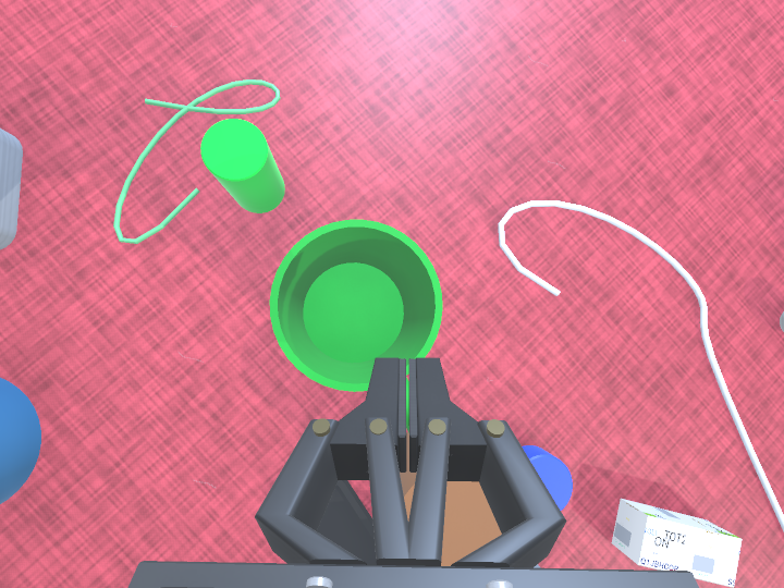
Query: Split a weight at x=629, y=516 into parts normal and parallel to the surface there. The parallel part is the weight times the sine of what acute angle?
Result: About 90 degrees.
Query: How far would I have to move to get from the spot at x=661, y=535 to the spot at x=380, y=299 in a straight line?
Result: About 21.5 cm.
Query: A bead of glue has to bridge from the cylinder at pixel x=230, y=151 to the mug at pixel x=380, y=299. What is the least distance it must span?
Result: About 4.8 cm.
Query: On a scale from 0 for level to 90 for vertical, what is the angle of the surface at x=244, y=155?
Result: About 0 degrees.
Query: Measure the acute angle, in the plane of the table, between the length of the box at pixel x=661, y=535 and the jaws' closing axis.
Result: About 16 degrees.
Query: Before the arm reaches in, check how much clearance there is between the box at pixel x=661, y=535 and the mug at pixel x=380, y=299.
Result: About 15.2 cm.
